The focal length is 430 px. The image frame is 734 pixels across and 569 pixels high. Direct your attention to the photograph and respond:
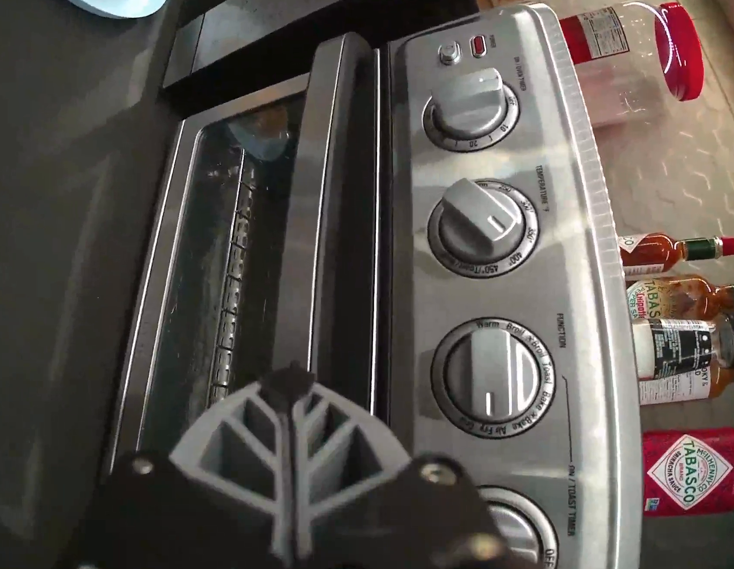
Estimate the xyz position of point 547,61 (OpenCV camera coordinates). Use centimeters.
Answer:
(10.3, -12.2, 23.0)

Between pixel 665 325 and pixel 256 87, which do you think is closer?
pixel 665 325

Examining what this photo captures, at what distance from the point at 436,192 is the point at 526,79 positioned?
0.266ft

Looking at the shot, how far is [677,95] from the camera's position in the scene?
498 millimetres

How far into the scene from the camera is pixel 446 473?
79mm

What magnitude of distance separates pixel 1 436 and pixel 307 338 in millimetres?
240

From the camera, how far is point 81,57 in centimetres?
30.2

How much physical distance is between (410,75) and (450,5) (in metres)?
0.086

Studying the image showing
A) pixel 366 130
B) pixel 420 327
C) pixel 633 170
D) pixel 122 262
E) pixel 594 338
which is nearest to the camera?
pixel 594 338

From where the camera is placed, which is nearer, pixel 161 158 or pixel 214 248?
pixel 214 248

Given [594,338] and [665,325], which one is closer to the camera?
[594,338]

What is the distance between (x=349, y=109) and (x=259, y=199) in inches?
5.26

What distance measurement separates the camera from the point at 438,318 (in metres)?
0.207

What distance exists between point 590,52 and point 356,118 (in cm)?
38.4

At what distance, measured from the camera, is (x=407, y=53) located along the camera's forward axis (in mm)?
263

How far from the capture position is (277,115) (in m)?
0.318

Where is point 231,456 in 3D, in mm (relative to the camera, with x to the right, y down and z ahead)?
(-28, 37, 86)

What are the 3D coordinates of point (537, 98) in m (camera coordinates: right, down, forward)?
(0.092, -0.098, 0.224)

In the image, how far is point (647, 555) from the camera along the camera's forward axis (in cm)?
43.0

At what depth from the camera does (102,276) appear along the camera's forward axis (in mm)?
313

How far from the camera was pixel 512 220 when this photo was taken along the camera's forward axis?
0.617 ft

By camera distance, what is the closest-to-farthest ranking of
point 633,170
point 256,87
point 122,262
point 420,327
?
point 420,327 < point 122,262 < point 256,87 < point 633,170

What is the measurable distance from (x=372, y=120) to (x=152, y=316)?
0.205 m
